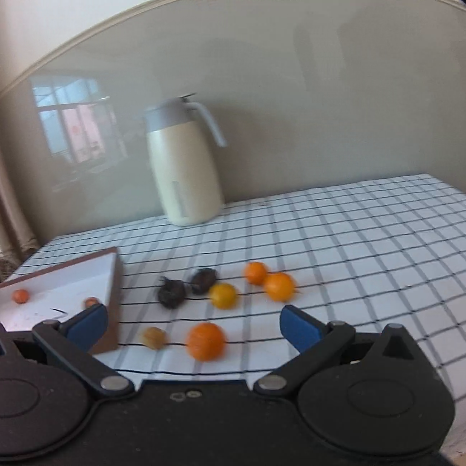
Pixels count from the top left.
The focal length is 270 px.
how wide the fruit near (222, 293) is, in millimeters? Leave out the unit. 33
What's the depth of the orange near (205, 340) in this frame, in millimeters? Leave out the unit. 236
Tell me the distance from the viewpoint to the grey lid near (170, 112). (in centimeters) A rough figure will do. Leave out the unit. 48
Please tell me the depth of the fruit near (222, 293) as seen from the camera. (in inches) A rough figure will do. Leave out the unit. 12
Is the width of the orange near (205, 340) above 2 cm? yep
